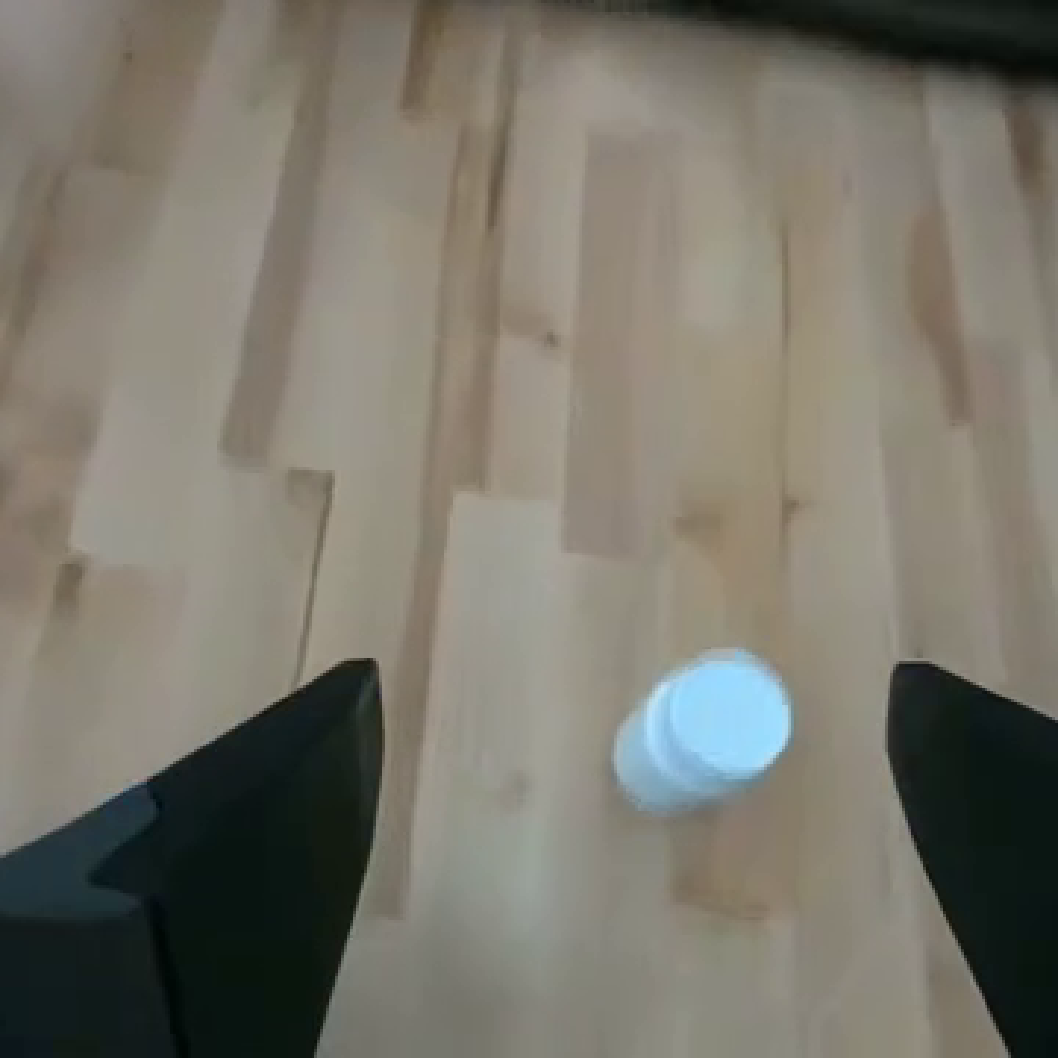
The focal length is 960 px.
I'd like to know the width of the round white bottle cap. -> Approx. 35 millimeters
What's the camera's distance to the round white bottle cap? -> Approx. 271 millimeters
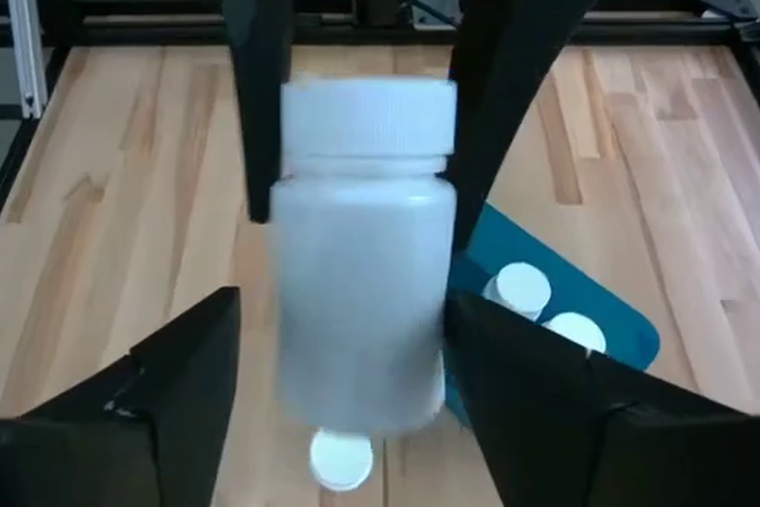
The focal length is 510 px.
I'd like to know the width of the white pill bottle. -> Approx. 35 millimeters
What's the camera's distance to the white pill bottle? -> Approx. 90 millimeters
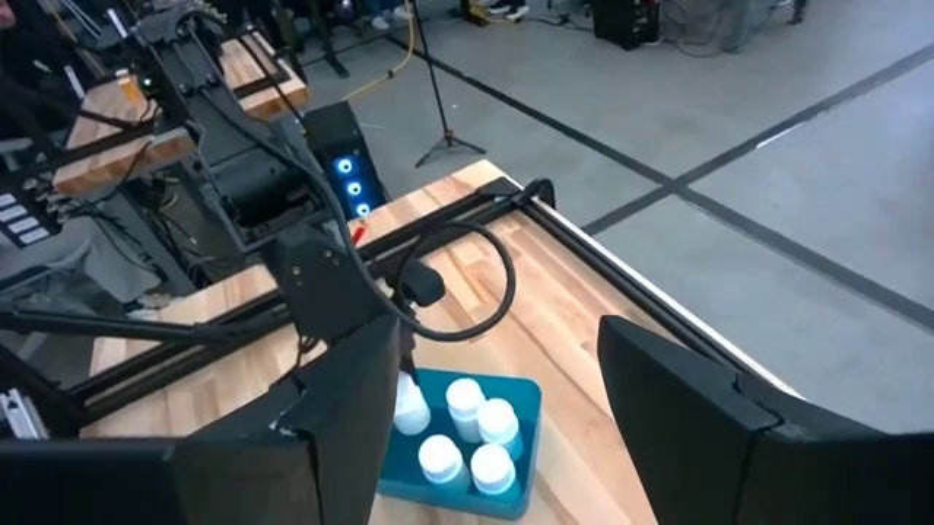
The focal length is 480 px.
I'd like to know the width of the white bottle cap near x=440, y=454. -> Approx. 38 millimeters
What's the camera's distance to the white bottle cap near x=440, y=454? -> Approx. 449 millimeters
